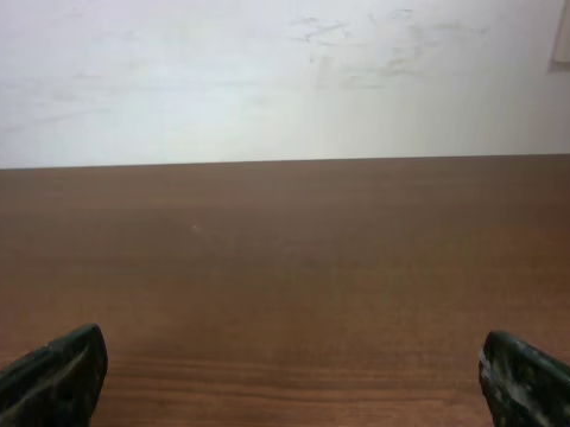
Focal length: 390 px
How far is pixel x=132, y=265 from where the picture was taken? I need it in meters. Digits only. 0.415
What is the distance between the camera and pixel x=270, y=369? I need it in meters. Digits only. 0.289
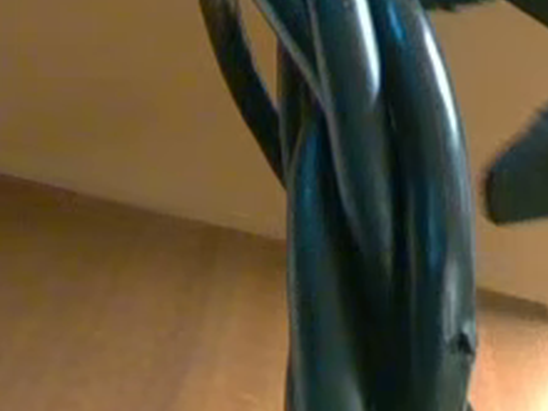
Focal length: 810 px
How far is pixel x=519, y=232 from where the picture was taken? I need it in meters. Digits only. 0.889
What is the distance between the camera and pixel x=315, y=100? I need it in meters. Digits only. 0.070
